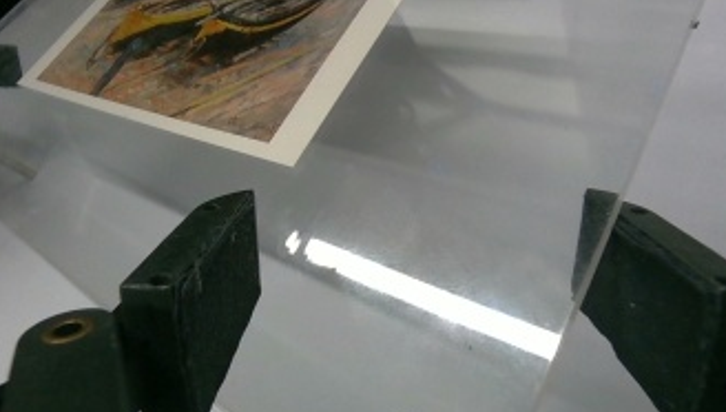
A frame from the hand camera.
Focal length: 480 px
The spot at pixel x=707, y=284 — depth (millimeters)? 66 millimetres
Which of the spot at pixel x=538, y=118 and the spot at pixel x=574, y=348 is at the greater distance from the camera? the spot at pixel x=538, y=118
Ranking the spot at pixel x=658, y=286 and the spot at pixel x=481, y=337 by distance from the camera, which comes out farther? the spot at pixel x=481, y=337
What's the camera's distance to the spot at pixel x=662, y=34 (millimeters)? 176 millimetres
